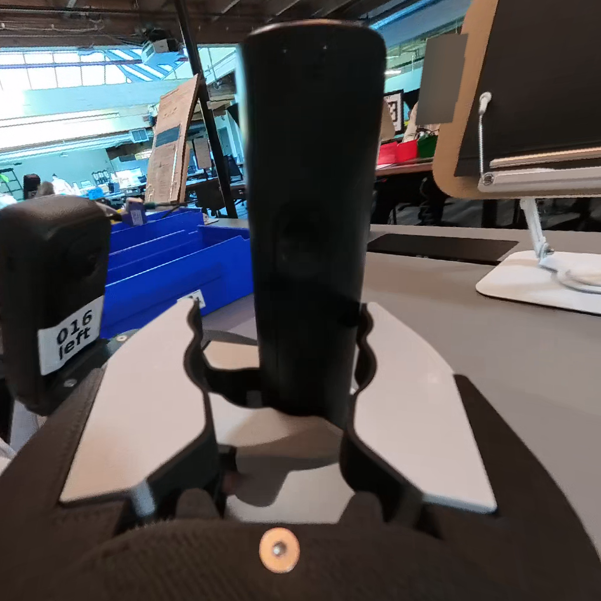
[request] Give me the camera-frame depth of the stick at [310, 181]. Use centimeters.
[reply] 10.5cm
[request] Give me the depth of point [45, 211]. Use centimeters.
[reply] 12.7cm
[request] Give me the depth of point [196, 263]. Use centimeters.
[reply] 47.8cm
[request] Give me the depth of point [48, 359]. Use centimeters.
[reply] 15.0cm
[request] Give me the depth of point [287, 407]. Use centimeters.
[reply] 14.5cm
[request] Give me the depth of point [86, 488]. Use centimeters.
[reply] 5.8cm
